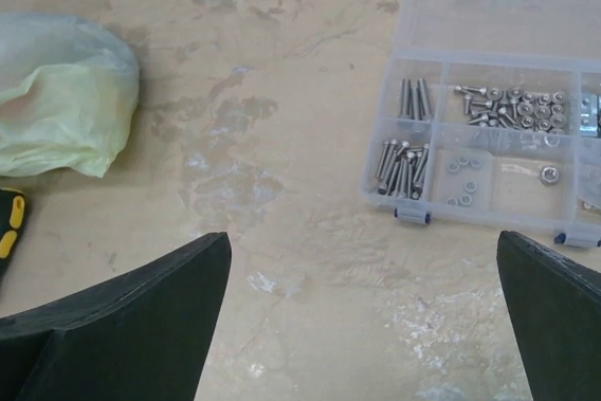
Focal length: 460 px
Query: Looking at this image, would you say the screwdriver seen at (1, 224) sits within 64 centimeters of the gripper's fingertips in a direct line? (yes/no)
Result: yes
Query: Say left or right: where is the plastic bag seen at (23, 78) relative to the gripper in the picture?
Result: left
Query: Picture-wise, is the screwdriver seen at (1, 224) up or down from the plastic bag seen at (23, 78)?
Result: down
